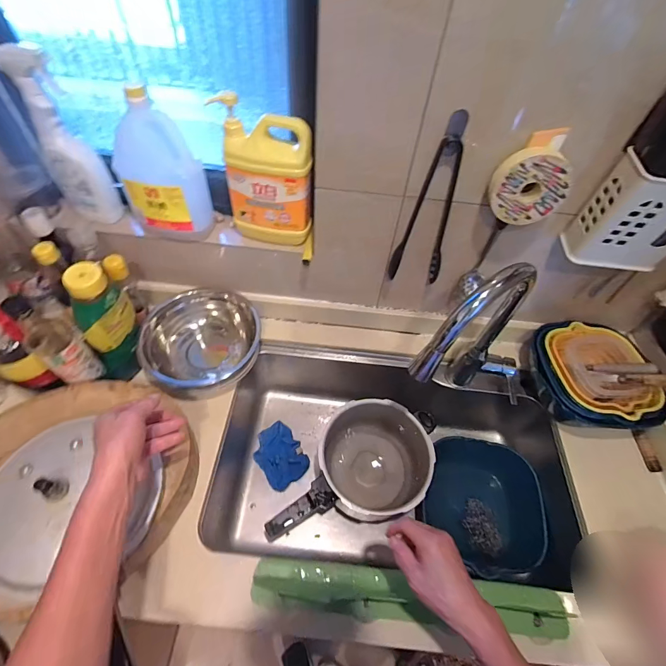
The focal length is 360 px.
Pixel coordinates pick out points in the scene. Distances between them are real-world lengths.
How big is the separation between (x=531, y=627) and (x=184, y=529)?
0.556 m

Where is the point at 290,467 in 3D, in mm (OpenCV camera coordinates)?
(-99, 314, 834)

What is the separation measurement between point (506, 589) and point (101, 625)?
566mm

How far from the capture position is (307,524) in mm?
784

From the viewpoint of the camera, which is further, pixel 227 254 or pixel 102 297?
pixel 227 254

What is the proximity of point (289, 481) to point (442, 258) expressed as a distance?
23.10 inches

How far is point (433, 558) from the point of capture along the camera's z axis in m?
0.428

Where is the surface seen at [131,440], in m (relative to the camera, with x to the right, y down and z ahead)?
(-0.230, 0.122, 0.408)

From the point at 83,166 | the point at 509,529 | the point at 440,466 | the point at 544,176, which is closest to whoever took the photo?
the point at 544,176

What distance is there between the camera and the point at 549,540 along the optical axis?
722 mm

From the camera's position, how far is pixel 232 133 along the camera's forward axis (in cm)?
56.6

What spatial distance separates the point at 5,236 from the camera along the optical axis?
2.261ft

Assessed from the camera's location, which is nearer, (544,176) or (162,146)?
(544,176)

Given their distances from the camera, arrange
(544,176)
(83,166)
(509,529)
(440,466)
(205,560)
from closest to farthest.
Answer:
1. (544,176)
2. (205,560)
3. (83,166)
4. (509,529)
5. (440,466)

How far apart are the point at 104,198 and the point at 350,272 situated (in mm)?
485

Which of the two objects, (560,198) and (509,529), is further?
(509,529)

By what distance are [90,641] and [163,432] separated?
0.729ft

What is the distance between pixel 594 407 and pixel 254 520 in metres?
0.715

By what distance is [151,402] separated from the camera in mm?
466

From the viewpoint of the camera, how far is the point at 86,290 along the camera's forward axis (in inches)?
21.56

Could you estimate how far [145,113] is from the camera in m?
0.554

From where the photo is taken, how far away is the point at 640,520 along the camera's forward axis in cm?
67.1

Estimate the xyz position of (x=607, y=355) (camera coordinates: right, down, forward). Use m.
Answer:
(0.581, 0.047, 0.758)
